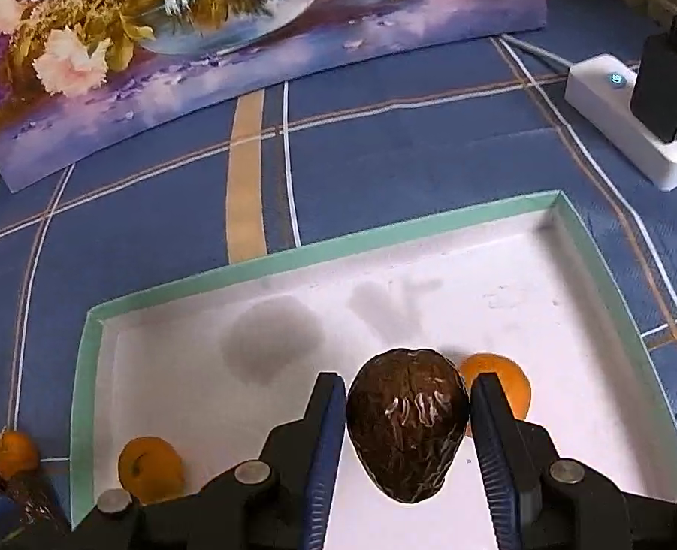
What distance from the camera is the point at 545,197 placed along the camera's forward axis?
22.7 centimetres

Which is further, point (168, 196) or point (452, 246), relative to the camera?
point (168, 196)

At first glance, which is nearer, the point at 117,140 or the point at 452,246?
the point at 452,246

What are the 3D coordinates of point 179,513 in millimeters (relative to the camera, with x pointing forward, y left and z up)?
(74, 31, -44)

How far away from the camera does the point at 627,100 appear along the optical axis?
254 mm

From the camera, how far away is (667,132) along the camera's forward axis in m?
0.22

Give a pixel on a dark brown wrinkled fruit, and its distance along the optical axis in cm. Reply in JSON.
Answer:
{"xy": [409, 421], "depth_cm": 10.8}

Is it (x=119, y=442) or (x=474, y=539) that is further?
(x=119, y=442)

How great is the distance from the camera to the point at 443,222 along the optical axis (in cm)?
23.8

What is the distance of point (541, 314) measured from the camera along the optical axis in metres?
0.22

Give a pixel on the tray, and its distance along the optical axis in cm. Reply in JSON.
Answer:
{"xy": [323, 255], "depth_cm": 24.9}

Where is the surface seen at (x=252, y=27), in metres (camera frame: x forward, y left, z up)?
(0.346, 0.079, 0.207)

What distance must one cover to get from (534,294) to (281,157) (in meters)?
0.20

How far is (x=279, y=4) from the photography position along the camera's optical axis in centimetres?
33.5

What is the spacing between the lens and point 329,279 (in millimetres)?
261

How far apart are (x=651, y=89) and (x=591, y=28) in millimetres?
196

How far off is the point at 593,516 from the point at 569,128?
0.30 metres

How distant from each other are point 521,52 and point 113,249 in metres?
0.37

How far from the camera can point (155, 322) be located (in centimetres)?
27.3
